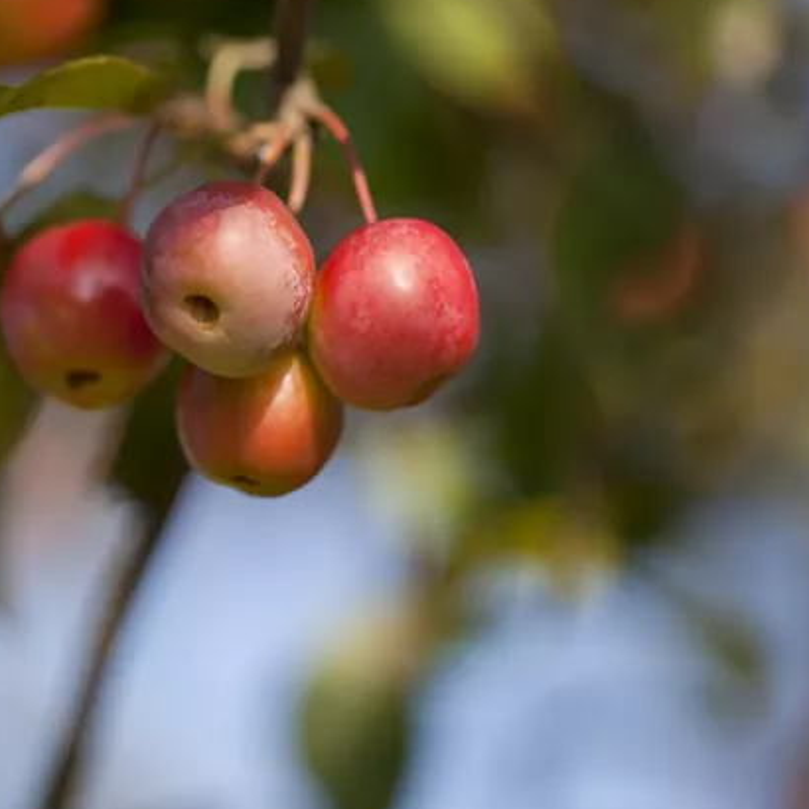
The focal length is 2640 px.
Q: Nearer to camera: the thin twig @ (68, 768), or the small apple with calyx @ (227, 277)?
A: The small apple with calyx.
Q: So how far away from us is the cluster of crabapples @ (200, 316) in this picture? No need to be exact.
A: 29 cm.
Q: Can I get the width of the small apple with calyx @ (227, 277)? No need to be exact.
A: 2 cm.
